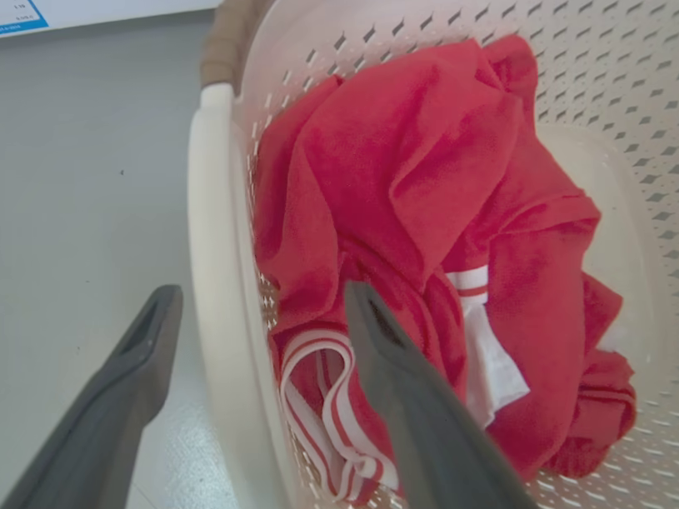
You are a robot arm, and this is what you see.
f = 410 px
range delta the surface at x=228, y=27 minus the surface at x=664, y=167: -6.4 inches.
